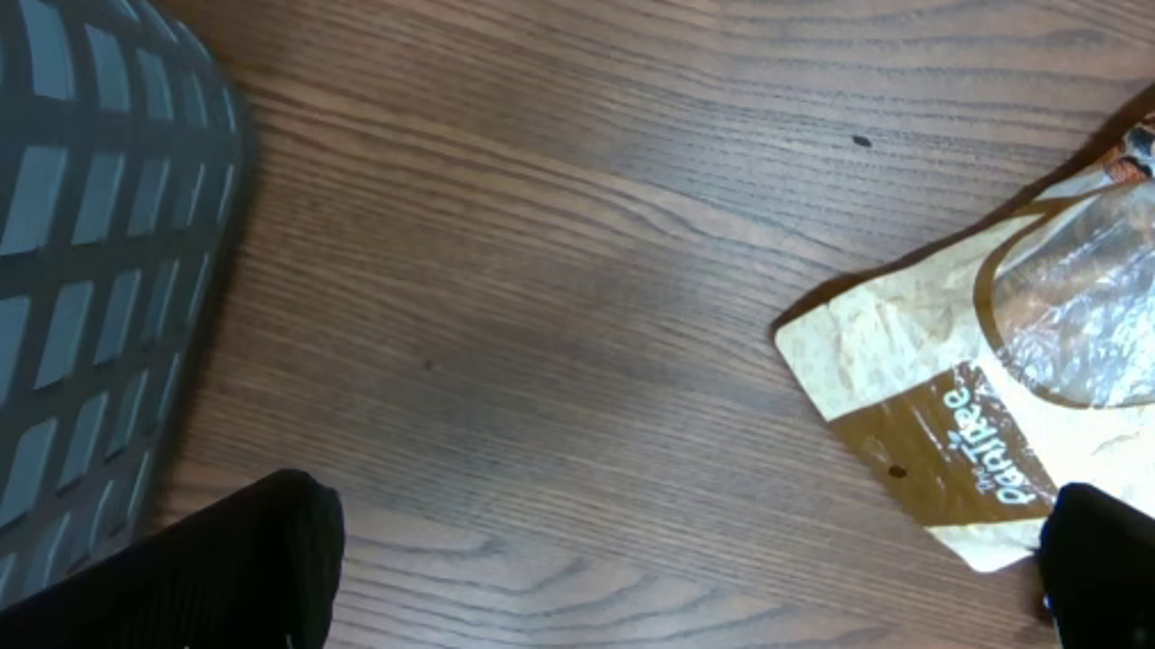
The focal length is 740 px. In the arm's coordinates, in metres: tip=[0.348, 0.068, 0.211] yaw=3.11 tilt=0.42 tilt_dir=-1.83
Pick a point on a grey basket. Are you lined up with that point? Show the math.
Grey basket: at (103, 135)
Spot straight below the gripper: (630, 306)
Gap right in the picture: about -0.136 m
Gap up in the picture: about 0.057 m
Picture right, in the arm's axes = (cos(yaw), sin(yaw)) = (cos(3.11), sin(3.11)) = (-1.000, 0.032)
Picture up, in the arm's axes = (-sin(yaw), cos(yaw)) = (-0.032, -1.000)
Move = gap right * picture right + gap up * picture up = -0.136 * (-1.000, 0.032) + 0.057 * (-0.032, -1.000) = (0.134, -0.061) m
Target = tip + move = (0.348, 0.068) + (0.134, -0.061) = (0.482, 0.007) m
Distance to move = sqrt(0.134^2 + (-0.061)^2) = 0.147 m
Lined up (within 0.02 m)? 0.147 >= 0.02, so no
